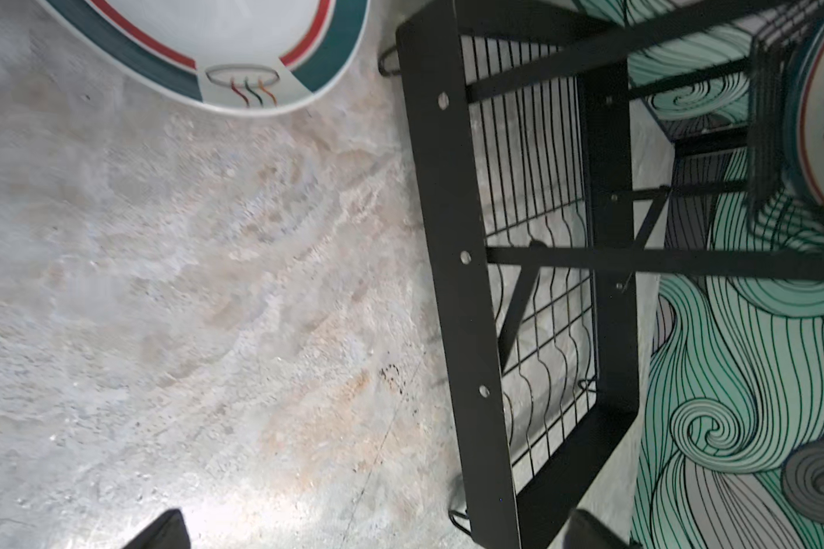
TCP lateral offset to the dish rack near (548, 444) = Right by 19.0 centimetres.
sensor-to-dish rack distance = 43.0 centimetres.
